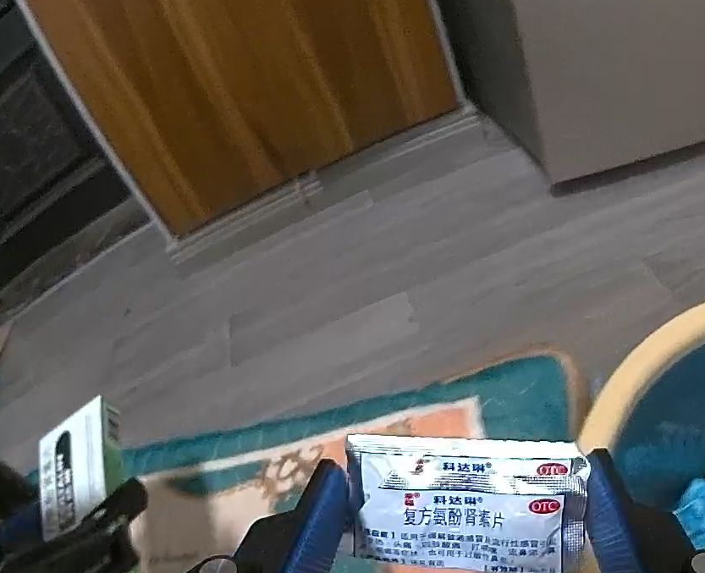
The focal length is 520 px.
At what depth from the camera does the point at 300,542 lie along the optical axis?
0.086 m

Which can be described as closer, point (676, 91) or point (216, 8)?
point (676, 91)

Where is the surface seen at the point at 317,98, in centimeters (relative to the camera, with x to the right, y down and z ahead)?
(-6.8, -31.4, 83.9)

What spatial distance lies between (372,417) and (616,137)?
59.6 cm

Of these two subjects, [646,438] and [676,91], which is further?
[676,91]

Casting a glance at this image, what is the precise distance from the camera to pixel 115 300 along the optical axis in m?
1.110

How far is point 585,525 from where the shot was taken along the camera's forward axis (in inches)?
3.90

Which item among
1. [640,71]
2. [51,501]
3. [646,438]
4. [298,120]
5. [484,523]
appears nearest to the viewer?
[484,523]

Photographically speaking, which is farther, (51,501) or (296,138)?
(296,138)

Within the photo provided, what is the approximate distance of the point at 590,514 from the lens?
9.7 centimetres

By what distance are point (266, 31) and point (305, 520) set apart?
80.5 cm

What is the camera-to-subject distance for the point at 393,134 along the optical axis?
2.973ft

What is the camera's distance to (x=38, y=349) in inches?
45.58

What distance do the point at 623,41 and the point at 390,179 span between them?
489mm

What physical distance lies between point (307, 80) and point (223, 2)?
198mm

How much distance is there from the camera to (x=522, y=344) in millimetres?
593

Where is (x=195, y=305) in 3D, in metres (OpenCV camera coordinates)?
(-0.292, 0.029, 0.937)

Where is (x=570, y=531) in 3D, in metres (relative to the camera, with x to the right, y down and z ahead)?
(0.047, 0.054, 0.099)

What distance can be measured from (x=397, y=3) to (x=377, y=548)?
2.695 feet

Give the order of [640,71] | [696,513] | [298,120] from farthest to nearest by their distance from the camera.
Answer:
[298,120], [640,71], [696,513]

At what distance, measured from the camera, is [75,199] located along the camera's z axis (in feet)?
4.595

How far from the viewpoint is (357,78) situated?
0.827 meters

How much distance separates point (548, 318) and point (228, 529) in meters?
0.453
